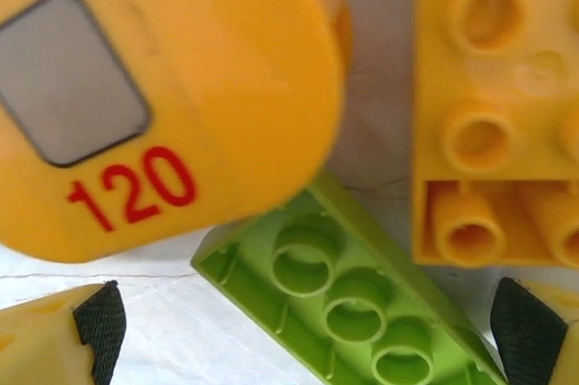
(1) If the camera photo were rotated 360 degrees, which side of the orange studded brick seen at x=525, y=75 would the lime green brick seen at x=349, y=305 appear on: left or right?
Solution: left
(2) If you cut out the orange studded brick seen at x=525, y=75 and the lime green brick seen at x=349, y=305 and pasted them in a row keeping their left-to-right order, which would be leftmost, the lime green brick seen at x=349, y=305 or the orange studded brick seen at x=525, y=75?
Solution: the lime green brick
